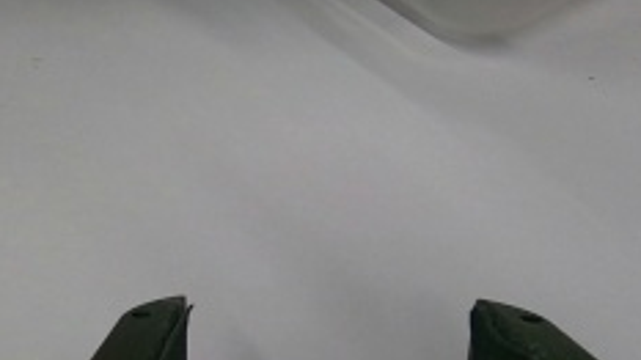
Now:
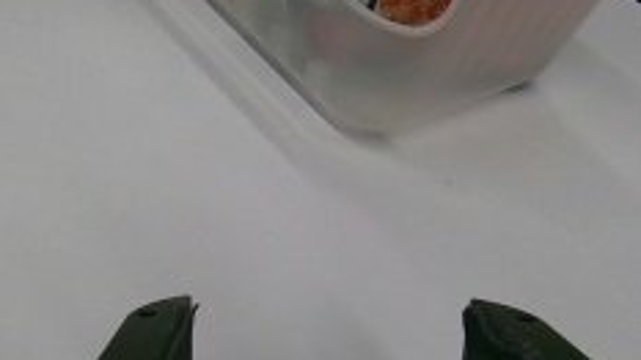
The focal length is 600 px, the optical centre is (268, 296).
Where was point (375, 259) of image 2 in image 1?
[506, 180]
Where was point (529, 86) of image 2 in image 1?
out of view
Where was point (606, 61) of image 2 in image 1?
out of view
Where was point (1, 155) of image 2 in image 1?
[77, 128]
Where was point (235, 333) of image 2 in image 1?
[344, 284]
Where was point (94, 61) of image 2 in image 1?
[164, 17]
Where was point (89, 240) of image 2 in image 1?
[173, 202]
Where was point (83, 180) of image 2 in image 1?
[162, 140]
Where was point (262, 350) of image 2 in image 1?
[378, 300]
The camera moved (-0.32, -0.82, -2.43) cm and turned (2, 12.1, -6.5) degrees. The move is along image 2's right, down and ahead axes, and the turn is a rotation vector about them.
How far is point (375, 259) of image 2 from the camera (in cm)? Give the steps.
Match in image 1: (506, 180)
Lens distortion: small
With the camera's turn undone = (506, 180) rotated by (-2, -12.1, 6.5) degrees = (378, 227)
Shift in y = 227 - 259 = -32 px
Pixels from centre = 227 - 296 = -69 px
Depth = (focal length × move down - pixels from centre × move ahead) / shift = (600 × (-0.82) - (-69) × (-2.43)) / (-32) = (-492 - 167.67) / (-32) = -659.67 / (-32) = 20.6 cm
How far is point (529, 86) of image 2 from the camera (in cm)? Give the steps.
Match in image 1: out of view, so can't triangulate
Depth by eye ≈ 28.7 cm
